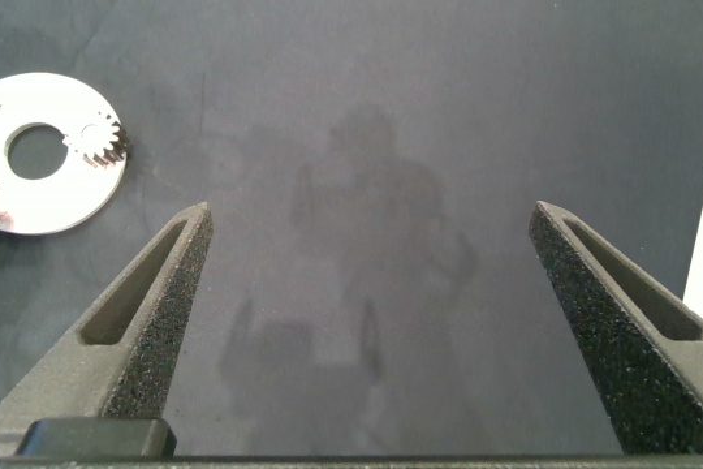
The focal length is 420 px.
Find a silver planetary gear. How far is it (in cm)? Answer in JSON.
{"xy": [96, 143], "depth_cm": 32.8}
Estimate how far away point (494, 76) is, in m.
0.415
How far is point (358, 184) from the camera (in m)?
0.380
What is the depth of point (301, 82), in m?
0.391
